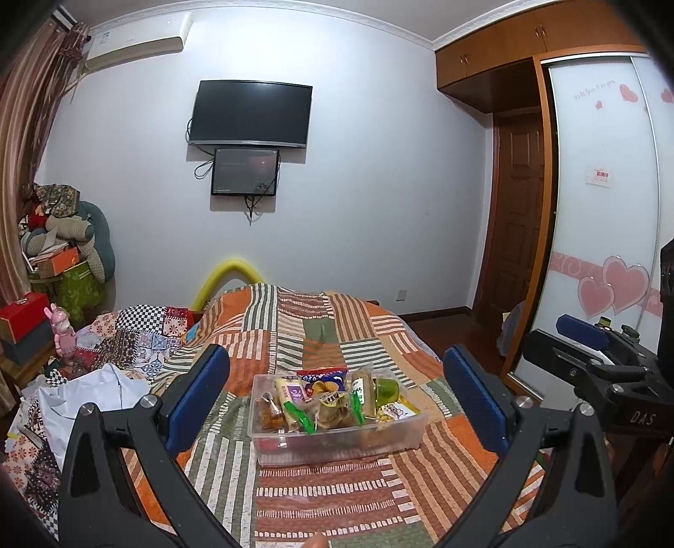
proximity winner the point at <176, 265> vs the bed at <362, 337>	the bed at <362, 337>
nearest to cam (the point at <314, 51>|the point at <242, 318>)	the point at <242, 318>
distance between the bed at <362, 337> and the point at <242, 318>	37.5cm
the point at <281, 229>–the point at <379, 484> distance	152.6cm
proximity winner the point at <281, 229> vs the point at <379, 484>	the point at <379, 484>
